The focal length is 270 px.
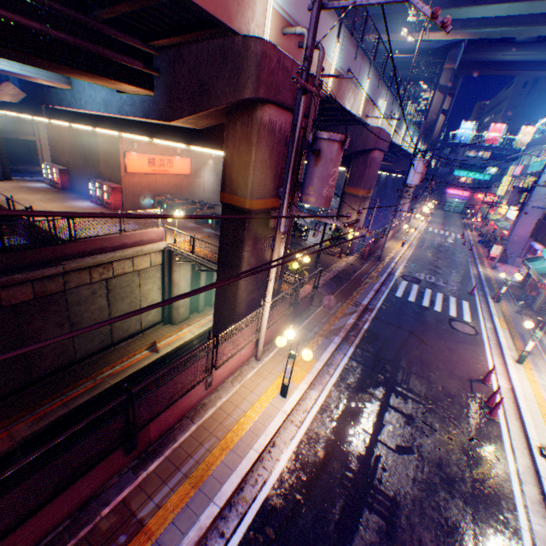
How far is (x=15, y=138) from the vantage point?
34188mm

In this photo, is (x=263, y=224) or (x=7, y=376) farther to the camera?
(x=7, y=376)

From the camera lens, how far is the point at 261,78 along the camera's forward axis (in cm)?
743

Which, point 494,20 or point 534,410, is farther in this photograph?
point 494,20

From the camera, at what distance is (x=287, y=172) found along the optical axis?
6.99 metres

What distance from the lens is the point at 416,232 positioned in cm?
3606

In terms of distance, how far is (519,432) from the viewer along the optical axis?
28.3 ft

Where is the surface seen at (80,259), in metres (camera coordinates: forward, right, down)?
(13.82, -9.74, -0.67)

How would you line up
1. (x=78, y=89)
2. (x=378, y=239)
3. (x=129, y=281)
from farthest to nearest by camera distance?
(x=378, y=239) > (x=129, y=281) > (x=78, y=89)

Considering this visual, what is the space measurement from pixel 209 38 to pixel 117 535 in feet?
40.6

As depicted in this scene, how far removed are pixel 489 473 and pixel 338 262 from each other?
13.9m

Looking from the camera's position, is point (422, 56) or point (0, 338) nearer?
point (0, 338)

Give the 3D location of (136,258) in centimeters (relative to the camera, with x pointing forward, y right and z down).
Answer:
(1644, -824, -85)

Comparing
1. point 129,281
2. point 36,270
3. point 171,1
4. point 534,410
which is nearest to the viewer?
point 171,1

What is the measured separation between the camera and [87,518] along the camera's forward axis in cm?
502

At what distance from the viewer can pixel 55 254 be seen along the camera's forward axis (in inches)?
509

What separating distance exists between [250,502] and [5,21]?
11822 mm

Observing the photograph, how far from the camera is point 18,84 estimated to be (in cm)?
1399

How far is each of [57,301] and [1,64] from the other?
31.9 ft

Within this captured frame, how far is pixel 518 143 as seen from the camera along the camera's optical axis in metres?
62.2

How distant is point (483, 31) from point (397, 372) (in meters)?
42.9

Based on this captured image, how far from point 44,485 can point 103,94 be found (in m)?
12.5

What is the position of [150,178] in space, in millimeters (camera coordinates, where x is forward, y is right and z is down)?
(24312, -10903, -8395)
